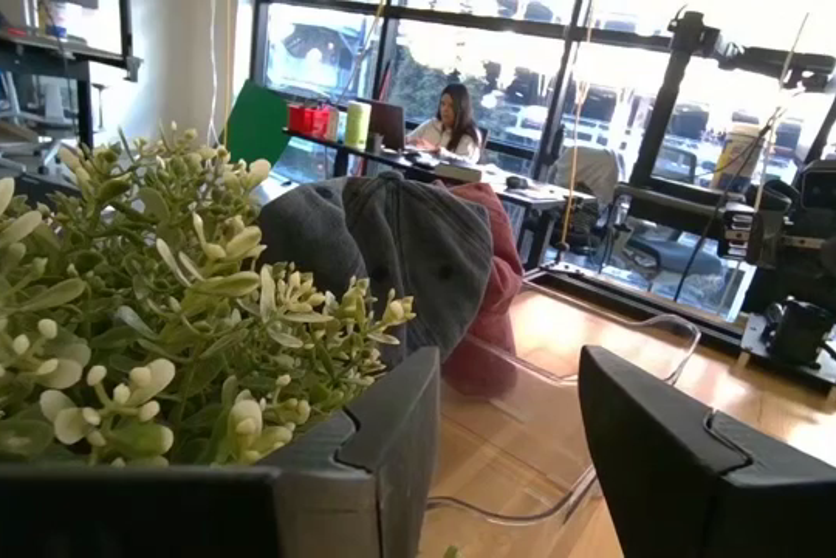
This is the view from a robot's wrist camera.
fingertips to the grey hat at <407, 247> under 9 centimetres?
no
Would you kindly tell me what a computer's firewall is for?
Blocking unwanted network traffic
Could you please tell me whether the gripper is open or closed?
The gripper is open.
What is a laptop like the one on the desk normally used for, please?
Computing and office work
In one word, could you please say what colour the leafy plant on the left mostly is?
Green
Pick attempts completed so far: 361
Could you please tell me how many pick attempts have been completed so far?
So far, 361 pick attempts have been completed.
